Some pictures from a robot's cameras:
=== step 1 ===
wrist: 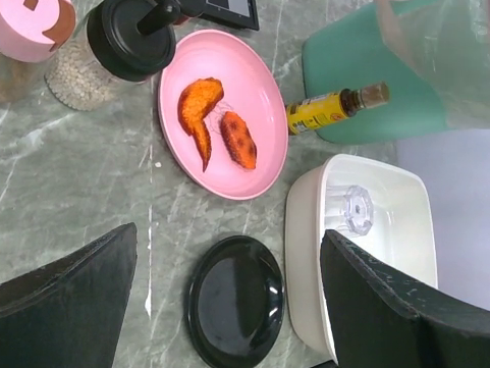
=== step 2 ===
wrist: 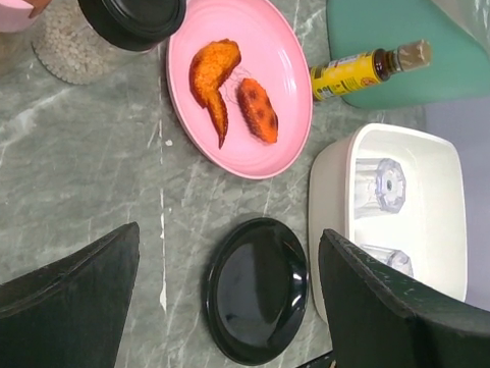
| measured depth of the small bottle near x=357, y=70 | 44.6 centimeters |
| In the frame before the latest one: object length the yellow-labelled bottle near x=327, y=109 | 13.8 centimeters |
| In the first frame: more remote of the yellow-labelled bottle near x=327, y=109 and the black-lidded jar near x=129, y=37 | the yellow-labelled bottle |
